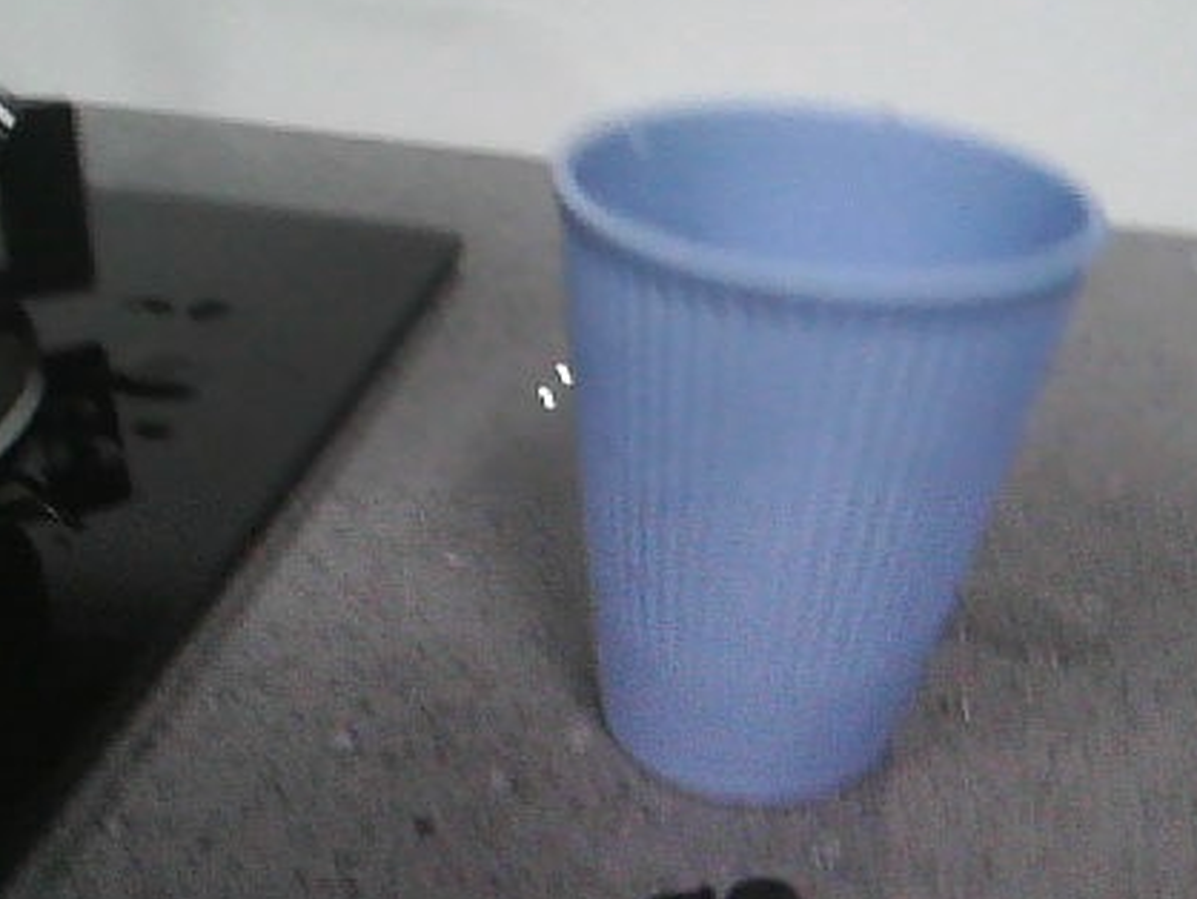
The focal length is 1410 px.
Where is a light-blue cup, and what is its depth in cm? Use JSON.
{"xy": [823, 296], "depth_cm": 18.0}
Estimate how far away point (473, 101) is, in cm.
52.0
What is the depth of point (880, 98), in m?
0.51
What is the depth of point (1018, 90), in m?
0.50
